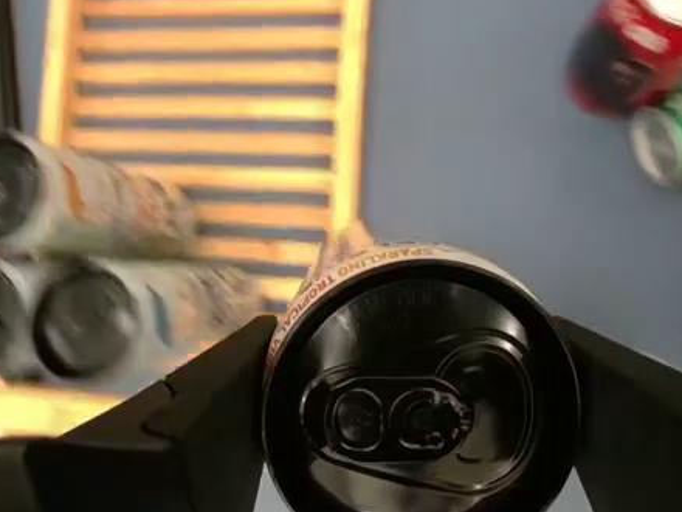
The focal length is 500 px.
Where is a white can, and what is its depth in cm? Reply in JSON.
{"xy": [39, 200], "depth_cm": 24.0}
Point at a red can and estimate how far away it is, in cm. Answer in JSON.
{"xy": [676, 13], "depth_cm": 23.0}
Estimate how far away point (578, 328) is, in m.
0.10
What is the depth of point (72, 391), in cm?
22.3
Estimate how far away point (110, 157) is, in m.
0.41
